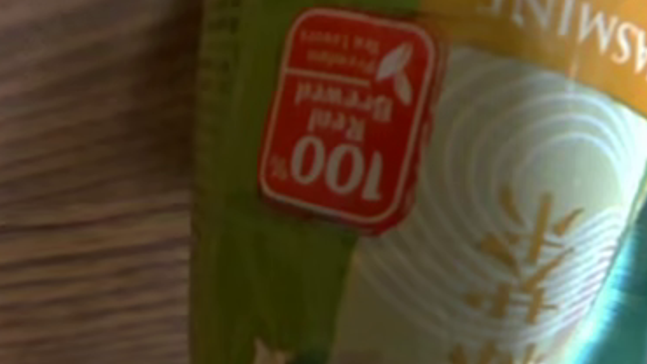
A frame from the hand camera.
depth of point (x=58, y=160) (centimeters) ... 16
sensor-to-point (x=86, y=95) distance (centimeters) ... 15
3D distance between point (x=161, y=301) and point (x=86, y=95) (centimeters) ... 6
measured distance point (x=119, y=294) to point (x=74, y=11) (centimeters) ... 8
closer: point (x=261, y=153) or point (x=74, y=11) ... point (x=261, y=153)
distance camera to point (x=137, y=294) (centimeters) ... 17
